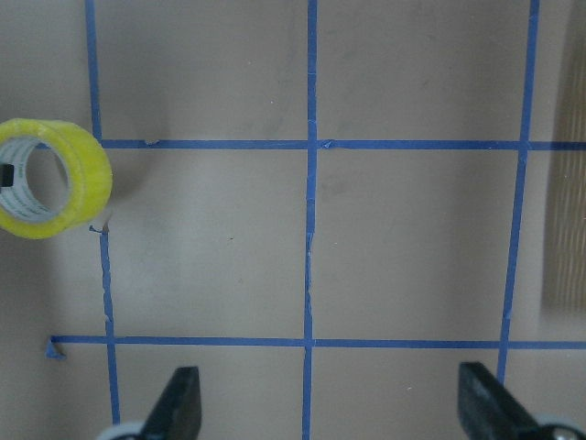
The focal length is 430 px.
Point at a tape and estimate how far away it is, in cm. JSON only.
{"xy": [25, 217], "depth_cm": 40.7}
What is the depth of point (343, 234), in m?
0.500
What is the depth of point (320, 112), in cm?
47.6
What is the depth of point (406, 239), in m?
0.499
